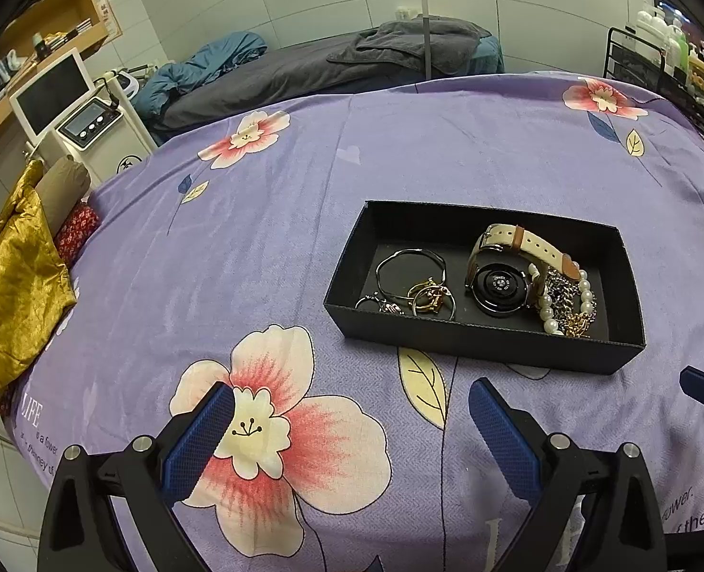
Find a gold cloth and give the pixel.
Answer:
(10, 282)

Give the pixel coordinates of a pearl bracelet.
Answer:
(551, 313)

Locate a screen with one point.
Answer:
(57, 96)

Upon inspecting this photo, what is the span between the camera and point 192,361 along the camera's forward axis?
0.208 m

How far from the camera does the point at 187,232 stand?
0.315 metres

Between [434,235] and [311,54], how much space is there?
0.927 metres

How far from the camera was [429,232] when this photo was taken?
217 millimetres

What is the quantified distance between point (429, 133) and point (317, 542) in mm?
410

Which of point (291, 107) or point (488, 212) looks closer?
point (488, 212)

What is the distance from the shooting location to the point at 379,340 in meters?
0.188

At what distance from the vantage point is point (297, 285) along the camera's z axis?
234 millimetres

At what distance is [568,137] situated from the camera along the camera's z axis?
25.7 centimetres

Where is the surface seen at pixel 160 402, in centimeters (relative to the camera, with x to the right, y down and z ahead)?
(-15.9, 9.5, 19.0)

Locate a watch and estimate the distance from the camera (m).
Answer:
[501, 284], 0.182 m

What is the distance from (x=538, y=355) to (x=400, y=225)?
13.8cm

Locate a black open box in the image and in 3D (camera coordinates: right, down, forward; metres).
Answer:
(453, 335), at (0.056, 0.027, 0.154)

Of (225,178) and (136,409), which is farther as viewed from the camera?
(225,178)

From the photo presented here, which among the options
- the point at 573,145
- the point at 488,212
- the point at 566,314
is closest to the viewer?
the point at 566,314

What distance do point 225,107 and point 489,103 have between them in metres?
0.946

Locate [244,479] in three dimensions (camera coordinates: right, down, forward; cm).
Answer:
(-6.9, 12.2, 14.7)

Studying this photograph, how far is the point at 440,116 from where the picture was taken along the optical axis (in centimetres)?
33.7

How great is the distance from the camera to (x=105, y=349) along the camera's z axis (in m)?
0.237
